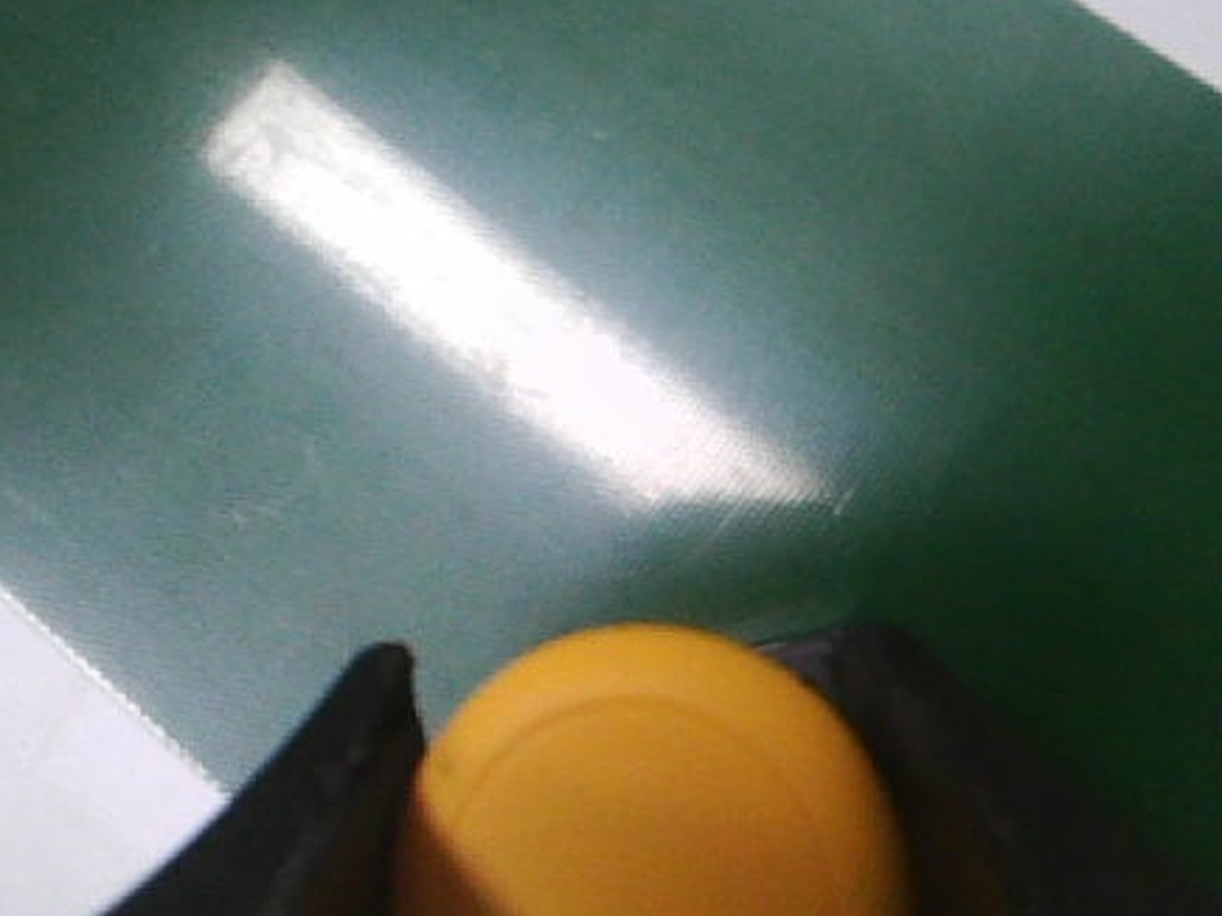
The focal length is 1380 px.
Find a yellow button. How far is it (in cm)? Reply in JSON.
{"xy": [650, 858], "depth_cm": 9.4}
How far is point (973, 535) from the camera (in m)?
0.173
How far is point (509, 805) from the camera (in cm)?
9.6
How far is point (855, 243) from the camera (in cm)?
17.9
